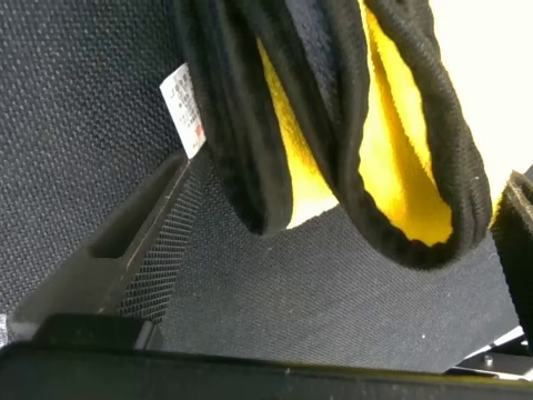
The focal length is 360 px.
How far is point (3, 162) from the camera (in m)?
0.09
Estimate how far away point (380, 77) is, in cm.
9.6
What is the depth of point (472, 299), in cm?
28.0
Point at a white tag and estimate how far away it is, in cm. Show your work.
Position in the image: (176, 88)
Opposite edges: (173, 74), (193, 156)
Span in the image = sqrt((193 - 173)^2 + (156 - 74)^2) = 84 px
True span ≈ 2.5 cm
Distance = focal length * true span / span in the image = 360 * 2.5 / 84 = 10.7 cm
